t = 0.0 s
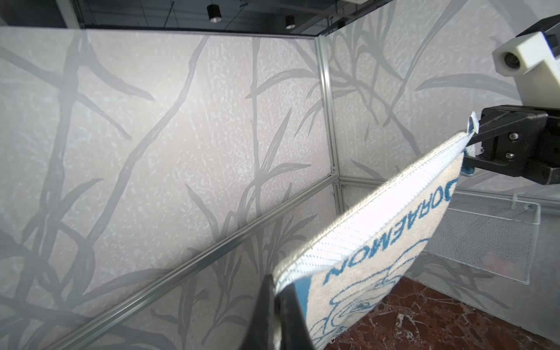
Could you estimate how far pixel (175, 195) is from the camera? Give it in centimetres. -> 53.1 cm.
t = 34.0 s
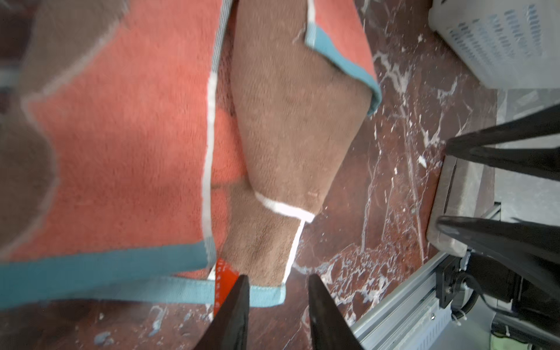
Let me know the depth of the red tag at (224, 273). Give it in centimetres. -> 11.9 cm.
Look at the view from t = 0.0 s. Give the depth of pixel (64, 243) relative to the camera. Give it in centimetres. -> 40.4 cm.
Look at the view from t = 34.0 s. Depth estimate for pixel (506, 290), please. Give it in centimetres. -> 31.4 cm.
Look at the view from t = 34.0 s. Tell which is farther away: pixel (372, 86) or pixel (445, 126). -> Pixel (445, 126).
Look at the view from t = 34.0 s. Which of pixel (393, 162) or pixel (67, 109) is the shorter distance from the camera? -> Pixel (67, 109).
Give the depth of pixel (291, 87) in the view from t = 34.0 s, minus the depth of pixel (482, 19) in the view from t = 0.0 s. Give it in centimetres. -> -36.2 cm.
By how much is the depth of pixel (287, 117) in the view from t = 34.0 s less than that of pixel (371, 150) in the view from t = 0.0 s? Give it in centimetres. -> 67.9 cm.
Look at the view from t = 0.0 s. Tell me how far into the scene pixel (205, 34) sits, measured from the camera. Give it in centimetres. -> 53.3 cm.
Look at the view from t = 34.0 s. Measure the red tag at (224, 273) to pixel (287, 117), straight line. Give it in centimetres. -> 10.0 cm.
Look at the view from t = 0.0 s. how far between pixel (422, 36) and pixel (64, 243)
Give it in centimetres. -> 102.8 cm.
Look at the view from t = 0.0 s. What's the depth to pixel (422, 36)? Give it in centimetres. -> 58.6 cm.
